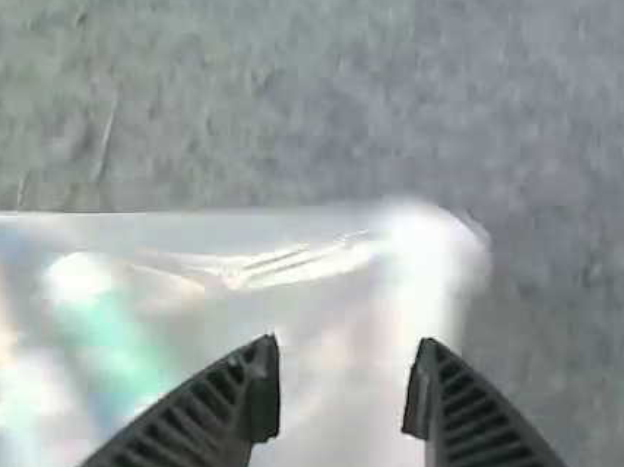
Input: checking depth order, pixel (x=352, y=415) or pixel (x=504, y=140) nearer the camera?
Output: Pixel (x=352, y=415)
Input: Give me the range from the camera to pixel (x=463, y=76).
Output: 14.4in
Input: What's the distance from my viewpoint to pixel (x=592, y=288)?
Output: 12.6in
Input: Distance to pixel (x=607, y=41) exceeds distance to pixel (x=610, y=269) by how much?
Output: 2.4in
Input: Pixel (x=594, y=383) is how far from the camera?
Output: 11.8in
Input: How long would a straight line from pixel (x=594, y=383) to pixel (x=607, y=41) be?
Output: 8.1in
